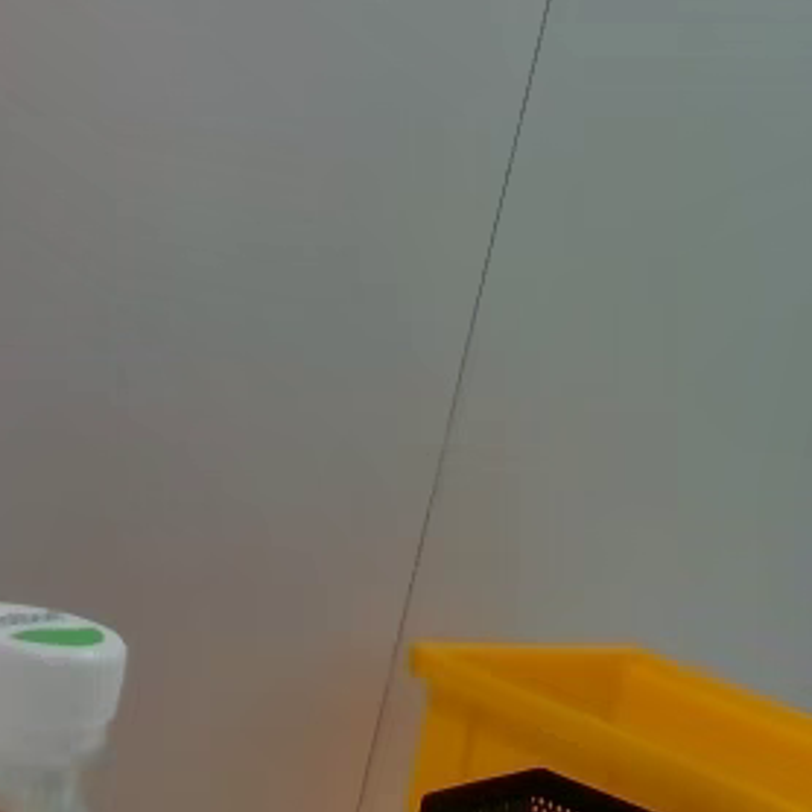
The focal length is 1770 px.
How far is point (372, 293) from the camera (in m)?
0.67
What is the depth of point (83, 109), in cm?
55.6
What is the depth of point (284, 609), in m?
0.66
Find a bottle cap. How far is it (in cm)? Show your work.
Location: (18, 687)
Endpoints: (6, 761), (36, 610)
Apparent size = sqrt((36 - 6)**2 + (761 - 610)**2) = 154 px
Actual size ~ 2.6 cm
Depth = focal length * actual size / apparent size = 1770 * 2.6 / 154 = 29.9 cm
